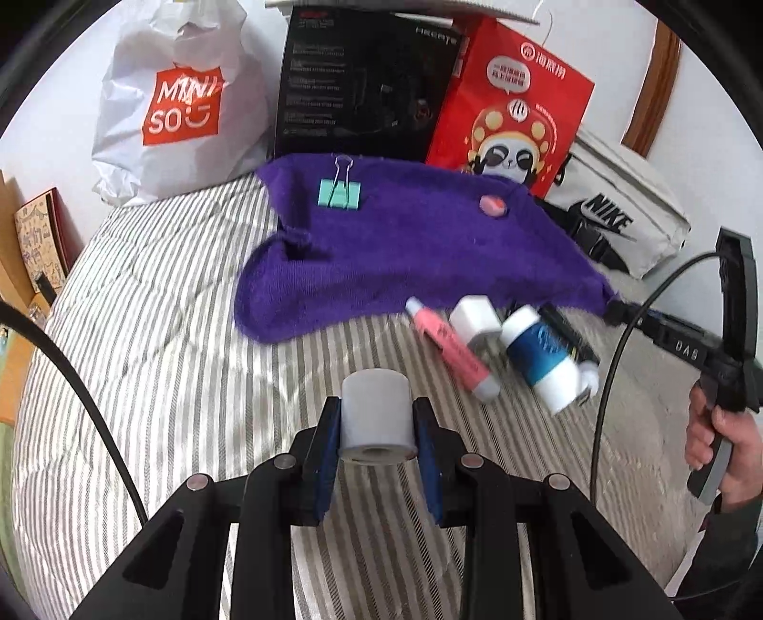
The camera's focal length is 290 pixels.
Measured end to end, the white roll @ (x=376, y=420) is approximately 0.037 meters.
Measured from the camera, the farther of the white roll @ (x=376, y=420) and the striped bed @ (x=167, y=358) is the striped bed.
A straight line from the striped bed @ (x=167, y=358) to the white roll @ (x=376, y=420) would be 0.144 meters long.
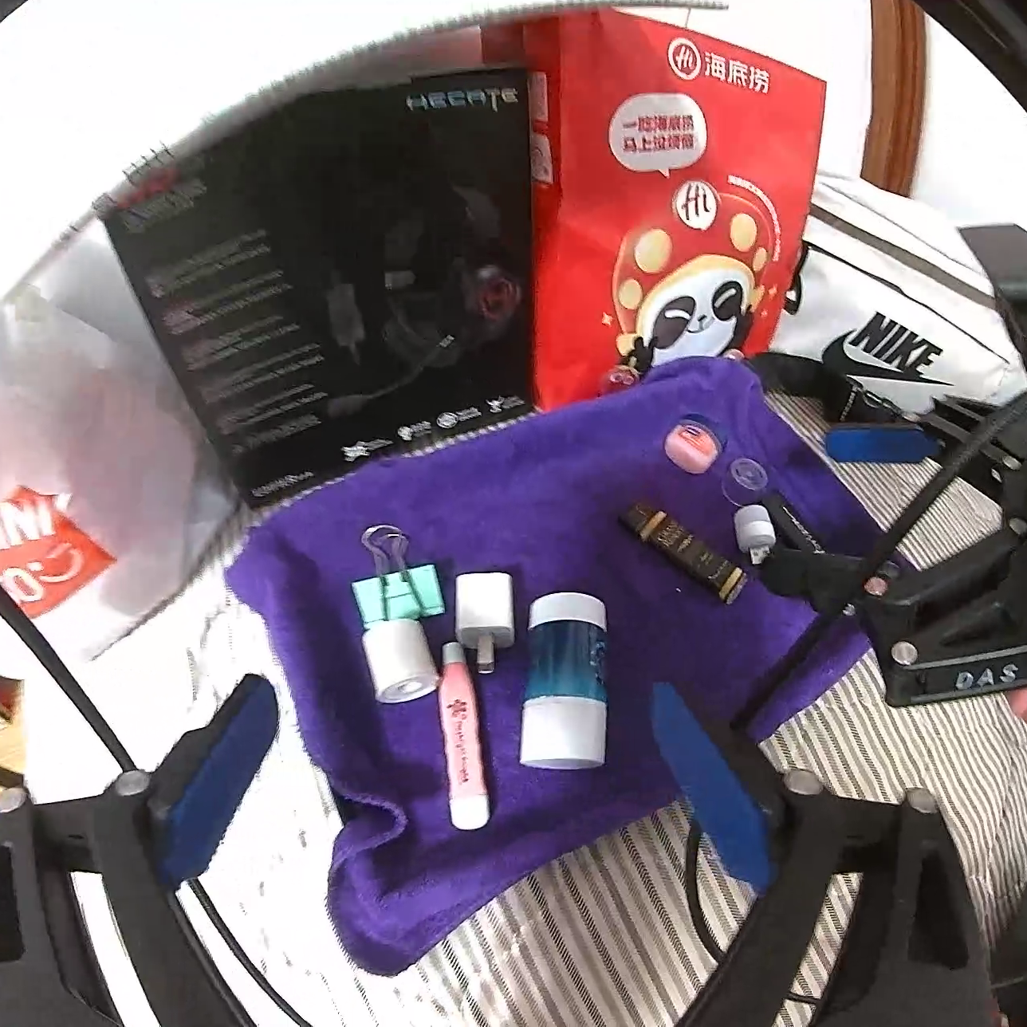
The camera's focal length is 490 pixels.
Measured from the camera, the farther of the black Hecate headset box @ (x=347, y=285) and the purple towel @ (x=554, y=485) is the purple towel.
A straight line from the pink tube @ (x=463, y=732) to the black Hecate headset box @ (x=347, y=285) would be 0.222 meters long.
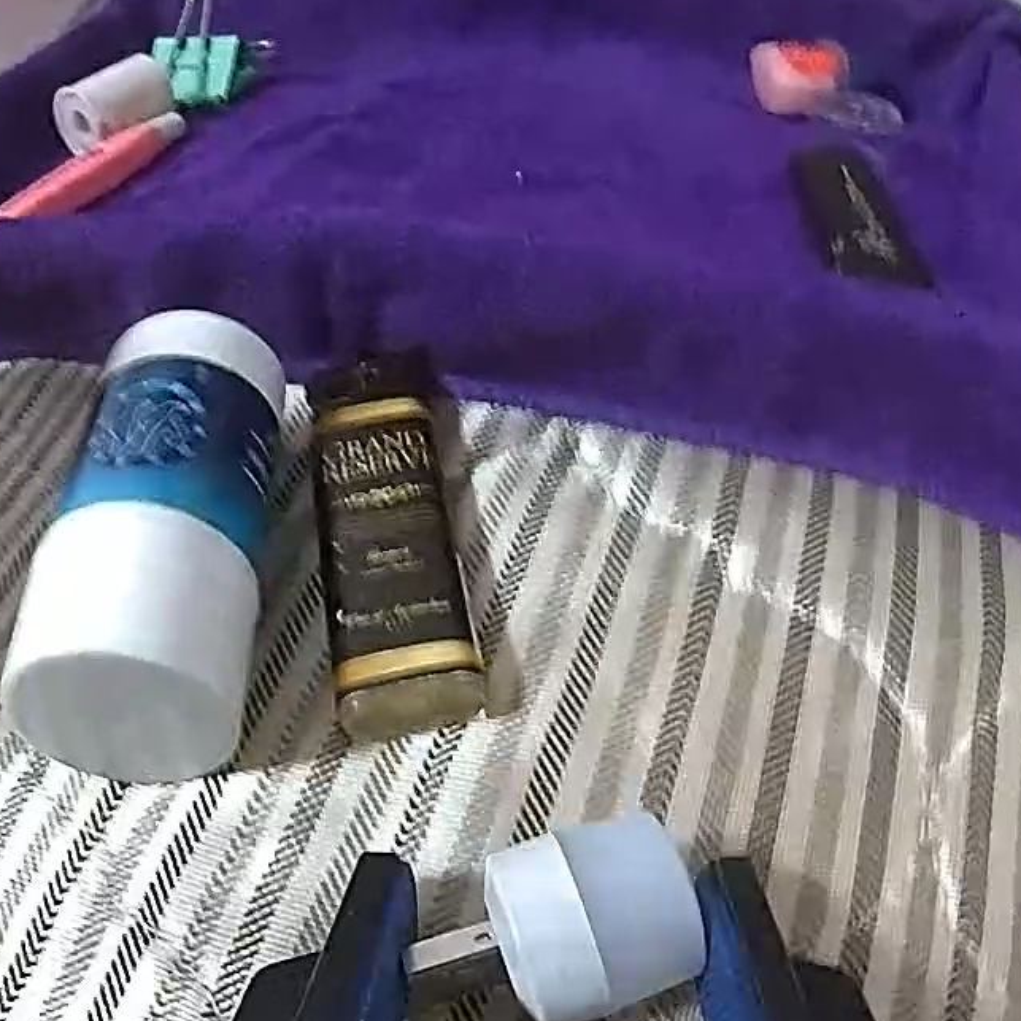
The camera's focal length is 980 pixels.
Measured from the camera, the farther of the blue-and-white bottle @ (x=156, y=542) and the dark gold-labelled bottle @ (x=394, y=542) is the dark gold-labelled bottle.
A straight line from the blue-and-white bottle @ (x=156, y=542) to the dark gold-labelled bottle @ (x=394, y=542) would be 0.040 meters long.
